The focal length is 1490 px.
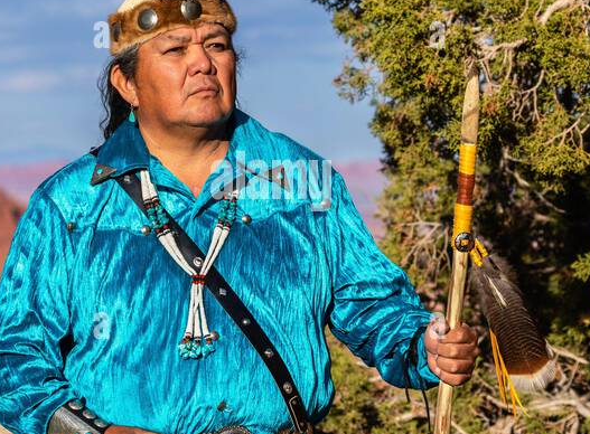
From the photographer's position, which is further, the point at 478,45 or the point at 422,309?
the point at 478,45

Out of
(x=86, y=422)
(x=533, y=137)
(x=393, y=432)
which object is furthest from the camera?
(x=393, y=432)

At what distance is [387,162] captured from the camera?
9640mm

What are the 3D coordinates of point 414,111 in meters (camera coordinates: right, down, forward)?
(0.65, -0.58, 8.18)

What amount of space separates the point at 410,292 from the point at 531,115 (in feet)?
15.0

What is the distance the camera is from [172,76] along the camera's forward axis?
345 cm

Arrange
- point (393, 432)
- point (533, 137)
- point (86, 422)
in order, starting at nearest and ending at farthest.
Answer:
point (86, 422), point (533, 137), point (393, 432)

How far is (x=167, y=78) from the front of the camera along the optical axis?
3.45 meters

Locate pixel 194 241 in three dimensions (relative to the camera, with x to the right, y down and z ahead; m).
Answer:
(-0.23, 0.05, 3.39)

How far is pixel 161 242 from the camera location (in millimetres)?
3378

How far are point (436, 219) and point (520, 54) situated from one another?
170 centimetres

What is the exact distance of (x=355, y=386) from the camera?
929 centimetres

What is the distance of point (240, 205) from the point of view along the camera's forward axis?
3.46 meters

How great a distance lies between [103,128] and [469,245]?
101 cm

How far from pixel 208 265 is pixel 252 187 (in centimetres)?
25

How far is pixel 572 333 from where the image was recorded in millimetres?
9209

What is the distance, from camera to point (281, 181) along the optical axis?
351 cm

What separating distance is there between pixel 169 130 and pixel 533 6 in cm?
479

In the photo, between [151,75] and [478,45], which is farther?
[478,45]

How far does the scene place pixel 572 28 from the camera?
7.78 metres

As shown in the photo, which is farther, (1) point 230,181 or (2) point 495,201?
(2) point 495,201

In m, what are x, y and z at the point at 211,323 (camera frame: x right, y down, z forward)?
(-0.19, 0.24, 3.32)

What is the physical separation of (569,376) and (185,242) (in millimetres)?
6478
